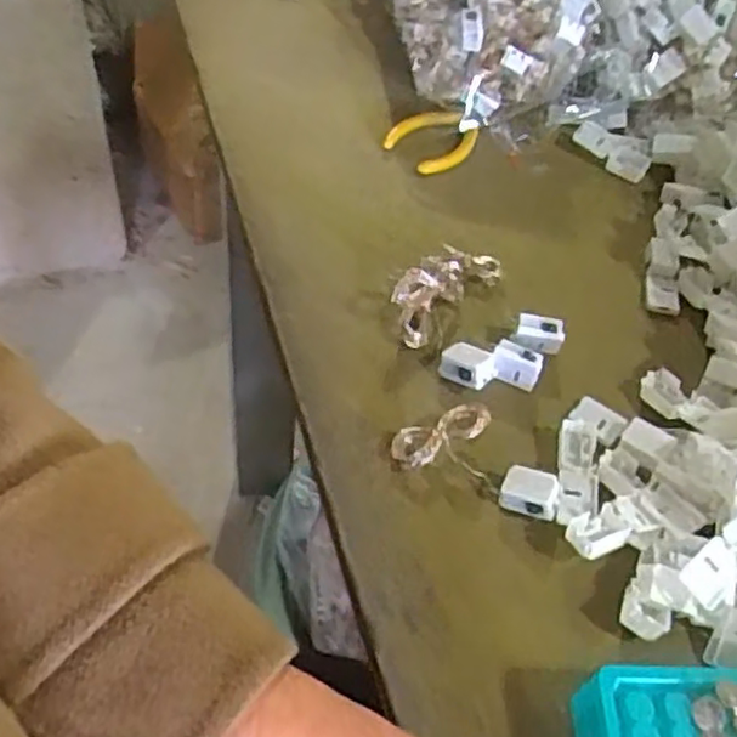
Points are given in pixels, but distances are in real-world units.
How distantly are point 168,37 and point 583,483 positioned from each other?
1046 millimetres

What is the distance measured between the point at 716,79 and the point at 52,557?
20.47 inches

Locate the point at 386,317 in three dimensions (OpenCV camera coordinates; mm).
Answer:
(10, -28, 452)

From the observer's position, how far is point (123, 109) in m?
1.390

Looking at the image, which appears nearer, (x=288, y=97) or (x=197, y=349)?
(x=288, y=97)

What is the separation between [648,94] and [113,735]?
19.98 inches

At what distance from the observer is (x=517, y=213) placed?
519 millimetres

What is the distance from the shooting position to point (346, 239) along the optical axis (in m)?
0.489

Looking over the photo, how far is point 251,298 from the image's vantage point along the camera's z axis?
2.634ft

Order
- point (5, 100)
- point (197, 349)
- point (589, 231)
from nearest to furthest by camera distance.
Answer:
1. point (589, 231)
2. point (5, 100)
3. point (197, 349)

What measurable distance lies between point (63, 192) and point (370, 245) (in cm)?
89.6

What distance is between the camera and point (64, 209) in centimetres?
126.8

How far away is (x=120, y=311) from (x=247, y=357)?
48.4 cm

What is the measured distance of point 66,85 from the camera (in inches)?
41.66

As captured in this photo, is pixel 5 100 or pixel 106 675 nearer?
pixel 106 675

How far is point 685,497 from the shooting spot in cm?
39.2

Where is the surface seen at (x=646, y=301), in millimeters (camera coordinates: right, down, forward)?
(165, -40, 482)

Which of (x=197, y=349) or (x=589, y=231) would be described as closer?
(x=589, y=231)

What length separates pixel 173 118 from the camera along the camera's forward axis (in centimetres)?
127.3

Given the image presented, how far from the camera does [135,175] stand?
4.733 ft

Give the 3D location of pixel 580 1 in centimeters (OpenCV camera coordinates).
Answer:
(13.7, -23.6, 52.1)

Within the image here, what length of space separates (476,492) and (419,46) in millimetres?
313

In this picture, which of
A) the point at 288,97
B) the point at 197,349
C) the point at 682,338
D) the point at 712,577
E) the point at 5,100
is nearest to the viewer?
the point at 712,577
